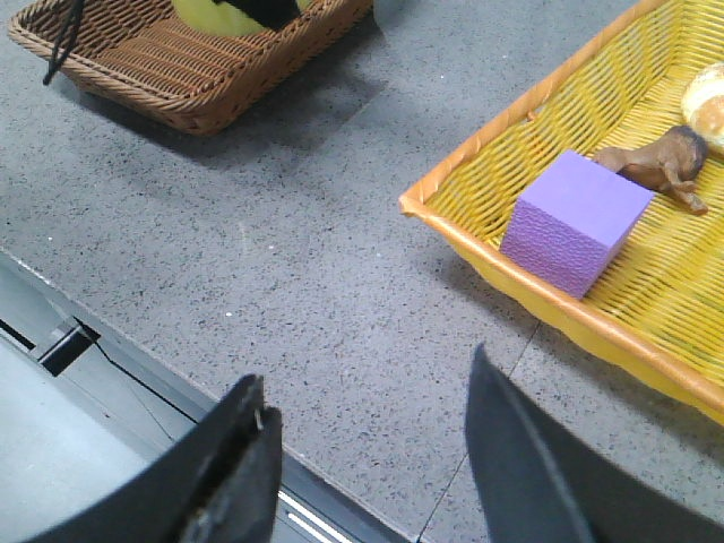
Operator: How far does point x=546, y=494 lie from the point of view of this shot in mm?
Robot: 71 mm
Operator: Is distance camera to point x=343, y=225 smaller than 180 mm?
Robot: nope
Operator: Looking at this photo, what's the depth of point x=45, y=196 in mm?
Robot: 455 mm
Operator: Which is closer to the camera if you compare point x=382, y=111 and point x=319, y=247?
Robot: point x=319, y=247
